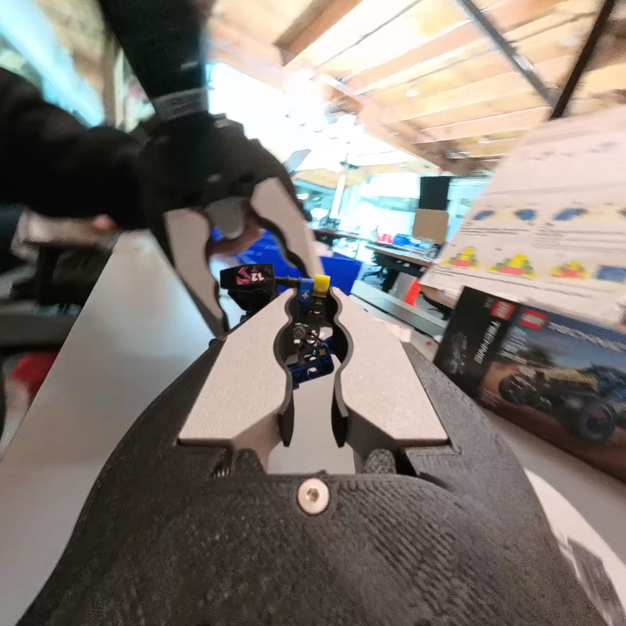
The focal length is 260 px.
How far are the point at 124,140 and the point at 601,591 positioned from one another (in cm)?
48.3

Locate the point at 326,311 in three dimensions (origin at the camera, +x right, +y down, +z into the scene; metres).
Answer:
(0.007, -0.001, 0.132)

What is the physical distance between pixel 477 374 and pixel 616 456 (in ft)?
0.445

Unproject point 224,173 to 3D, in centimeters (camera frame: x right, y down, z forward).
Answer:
(-6.1, -9.6, 18.1)

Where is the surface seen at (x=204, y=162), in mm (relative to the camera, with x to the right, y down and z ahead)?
(-74, -103, 179)

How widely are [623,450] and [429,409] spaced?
0.350m

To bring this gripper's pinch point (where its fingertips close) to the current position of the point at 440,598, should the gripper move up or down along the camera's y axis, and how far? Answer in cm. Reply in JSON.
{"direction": "down", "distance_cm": 5.6}

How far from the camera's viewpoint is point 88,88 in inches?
176.17

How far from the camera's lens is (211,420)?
6.7 centimetres

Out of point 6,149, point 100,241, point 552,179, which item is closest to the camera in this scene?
point 6,149

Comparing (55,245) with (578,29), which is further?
(578,29)

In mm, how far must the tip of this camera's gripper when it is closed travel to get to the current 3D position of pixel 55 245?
1235

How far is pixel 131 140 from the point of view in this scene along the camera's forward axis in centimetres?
24.7

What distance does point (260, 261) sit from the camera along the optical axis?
57.5 centimetres

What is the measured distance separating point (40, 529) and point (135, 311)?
0.299 m

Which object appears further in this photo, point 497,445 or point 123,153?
point 123,153

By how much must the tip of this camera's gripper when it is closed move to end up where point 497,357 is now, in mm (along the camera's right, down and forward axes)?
(228, 70, 173)

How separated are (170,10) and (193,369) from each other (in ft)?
0.465

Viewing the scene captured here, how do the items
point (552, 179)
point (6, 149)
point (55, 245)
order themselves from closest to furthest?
1. point (6, 149)
2. point (552, 179)
3. point (55, 245)

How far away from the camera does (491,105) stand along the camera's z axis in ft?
15.624

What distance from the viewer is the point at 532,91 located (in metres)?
4.122

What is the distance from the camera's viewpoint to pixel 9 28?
351.1 centimetres

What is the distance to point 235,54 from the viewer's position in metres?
4.190

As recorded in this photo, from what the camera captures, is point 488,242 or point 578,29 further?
point 578,29

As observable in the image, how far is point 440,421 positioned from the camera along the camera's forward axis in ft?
0.220

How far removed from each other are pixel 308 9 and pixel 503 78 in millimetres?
2962

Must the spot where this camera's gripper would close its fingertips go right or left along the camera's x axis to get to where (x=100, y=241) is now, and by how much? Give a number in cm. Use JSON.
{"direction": "left", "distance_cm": 88.4}
